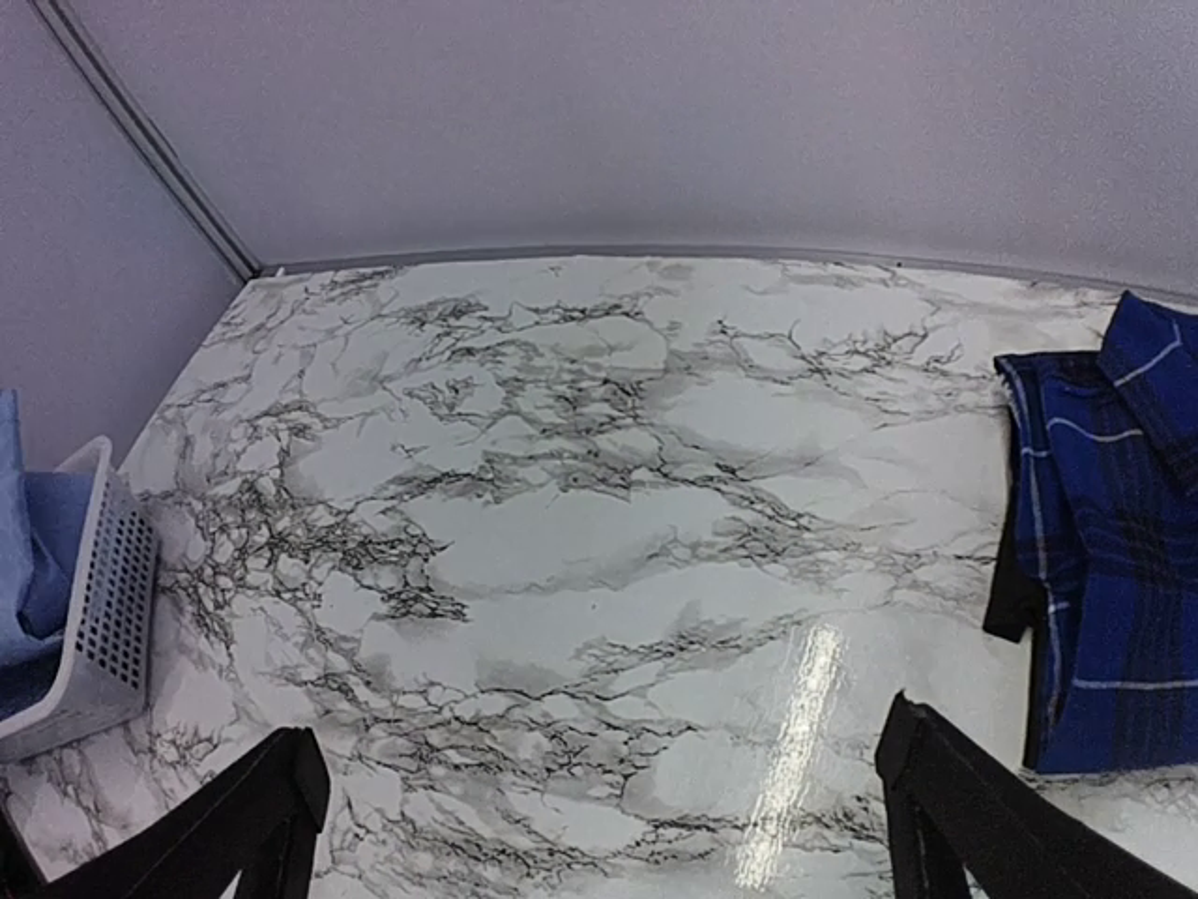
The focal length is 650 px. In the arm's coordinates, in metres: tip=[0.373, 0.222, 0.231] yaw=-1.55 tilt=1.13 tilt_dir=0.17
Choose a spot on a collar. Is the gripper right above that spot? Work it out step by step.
Collar: at (1133, 356)
Where the gripper would land: (730, 829)
Offset right in the image ≈ 0.252 m
Offset up in the image ≈ 0.169 m
Image right, in the arm's axes = (cos(yaw), sin(yaw)) = (cos(-1.55), sin(-1.55)) = (0.021, -1.000)
Image up, in the arm's axes = (-sin(yaw), cos(yaw)) = (1.000, 0.021)
Move = offset right * image right + offset up * image up = 0.252 * (0.021, -1.000) + 0.169 * (1.000, 0.021) = (0.174, -0.248) m
Target = tip + move = (0.373, 0.222) + (0.174, -0.248) = (0.547, -0.026) m
Distance to move = sqrt(0.174^2 + (-0.248)^2) = 0.303 m
Lined up (within 0.02 m)? 0.303 >= 0.02, so no
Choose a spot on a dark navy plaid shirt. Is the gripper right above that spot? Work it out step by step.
Dark navy plaid shirt: at (1109, 416)
Where the gripper would land: (730, 829)
Offset right in the image ≈ 0.222 m
Offset up in the image ≈ 0.142 m
Image right, in the arm's axes = (cos(yaw), sin(yaw)) = (cos(-1.55), sin(-1.55)) = (0.021, -1.000)
Image up, in the arm's axes = (-sin(yaw), cos(yaw)) = (1.000, 0.021)
Move = offset right * image right + offset up * image up = 0.222 * (0.021, -1.000) + 0.142 * (1.000, 0.021) = (0.147, -0.219) m
Target = tip + move = (0.373, 0.222) + (0.147, -0.219) = (0.520, 0.003) m
Distance to move = sqrt(0.147^2 + (-0.219)^2) = 0.264 m
Lined up (within 0.02 m)? 0.264 >= 0.02, so no
